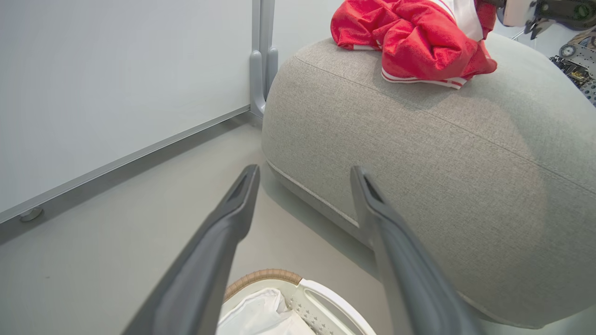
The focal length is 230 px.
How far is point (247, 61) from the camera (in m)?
0.62
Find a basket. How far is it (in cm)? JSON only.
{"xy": [296, 287], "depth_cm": 27.9}
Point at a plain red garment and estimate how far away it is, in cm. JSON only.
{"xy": [406, 28], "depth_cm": 28.5}
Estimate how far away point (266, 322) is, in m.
0.29
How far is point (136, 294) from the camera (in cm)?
35.7
